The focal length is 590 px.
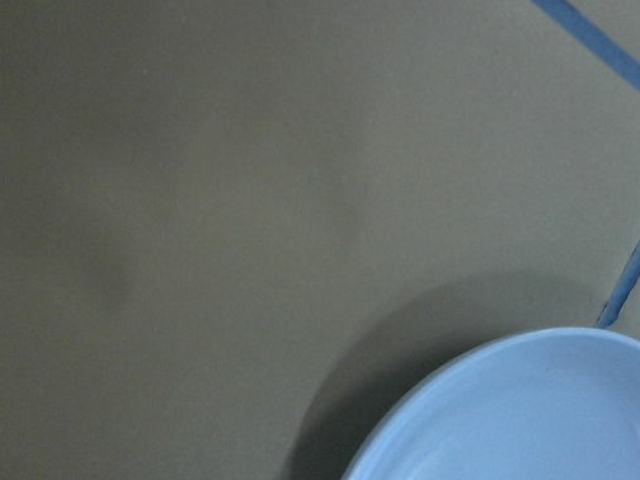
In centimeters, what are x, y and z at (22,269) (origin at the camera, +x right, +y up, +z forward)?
(-9.9, -1.0, 20.3)

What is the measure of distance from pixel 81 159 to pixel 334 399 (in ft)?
0.425

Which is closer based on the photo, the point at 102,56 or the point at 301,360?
the point at 102,56

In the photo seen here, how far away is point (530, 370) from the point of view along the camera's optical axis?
252 mm

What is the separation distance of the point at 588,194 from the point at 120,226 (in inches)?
7.65

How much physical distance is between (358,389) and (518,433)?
80 millimetres

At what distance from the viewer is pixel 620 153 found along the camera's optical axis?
256mm

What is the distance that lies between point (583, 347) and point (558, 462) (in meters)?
0.063

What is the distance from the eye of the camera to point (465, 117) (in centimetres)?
23.5

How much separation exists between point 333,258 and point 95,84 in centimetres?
10.4

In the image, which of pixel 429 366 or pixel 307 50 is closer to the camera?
pixel 307 50

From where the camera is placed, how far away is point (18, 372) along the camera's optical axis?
20.8 centimetres

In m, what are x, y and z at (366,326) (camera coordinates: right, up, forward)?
(0.019, -0.035, 0.237)

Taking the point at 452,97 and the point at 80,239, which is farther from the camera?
the point at 452,97

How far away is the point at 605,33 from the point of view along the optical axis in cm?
24.5

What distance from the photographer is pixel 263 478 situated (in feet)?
0.771

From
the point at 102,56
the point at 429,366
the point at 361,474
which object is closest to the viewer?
the point at 102,56

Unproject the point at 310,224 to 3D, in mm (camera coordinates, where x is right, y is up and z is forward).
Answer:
(-4, 6, 225)

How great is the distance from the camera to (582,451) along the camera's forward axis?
10.69 inches

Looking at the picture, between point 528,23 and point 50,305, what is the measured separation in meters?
0.211

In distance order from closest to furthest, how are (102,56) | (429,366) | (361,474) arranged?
1. (102,56)
2. (361,474)
3. (429,366)

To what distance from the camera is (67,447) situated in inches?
8.49

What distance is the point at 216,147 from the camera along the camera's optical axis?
212 mm
